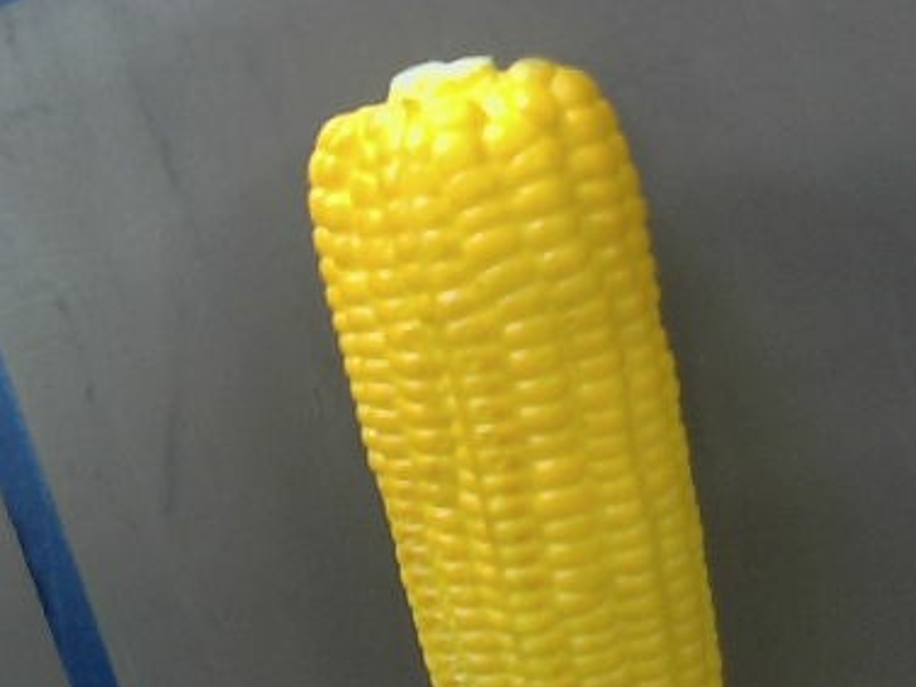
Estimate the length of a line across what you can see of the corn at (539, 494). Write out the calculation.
True size ≈ 4.8 cm
Endpoints: (391, 523), (687, 467)
Apparent size = √((687 - 391)² + (523 - 467)²) = 301 px
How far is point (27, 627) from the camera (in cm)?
23.0
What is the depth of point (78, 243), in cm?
21.3
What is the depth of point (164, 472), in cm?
22.0
